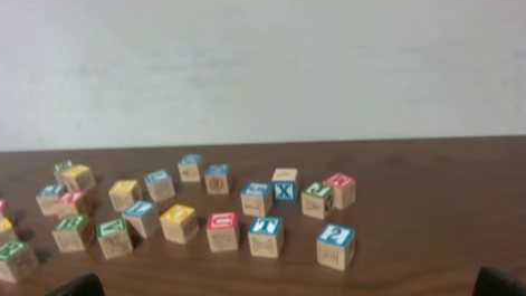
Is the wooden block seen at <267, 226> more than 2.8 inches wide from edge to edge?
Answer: no
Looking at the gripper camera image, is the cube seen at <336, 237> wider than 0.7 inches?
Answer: yes
